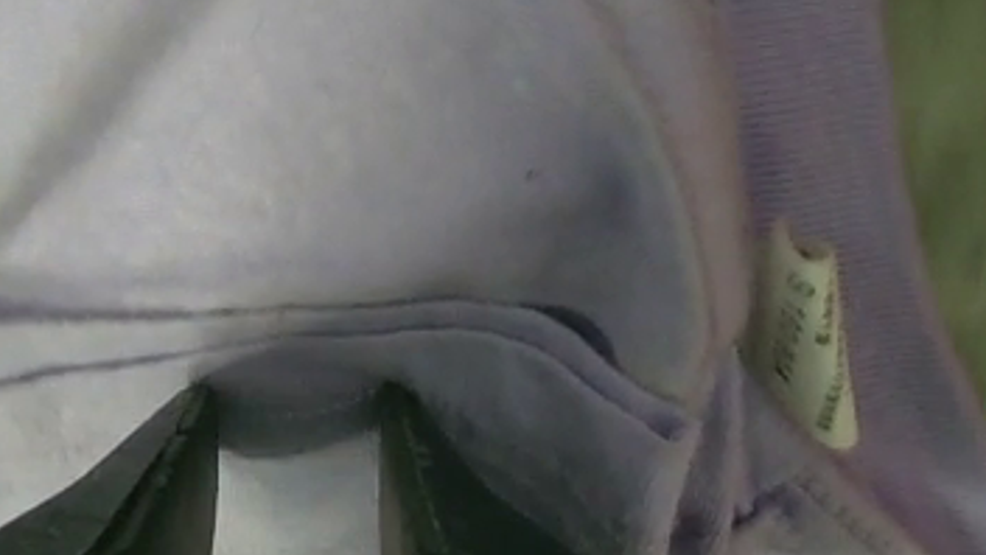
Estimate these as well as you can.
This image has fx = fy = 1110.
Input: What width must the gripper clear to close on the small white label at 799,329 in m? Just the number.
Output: 0.010
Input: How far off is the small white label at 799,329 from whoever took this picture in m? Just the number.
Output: 0.130
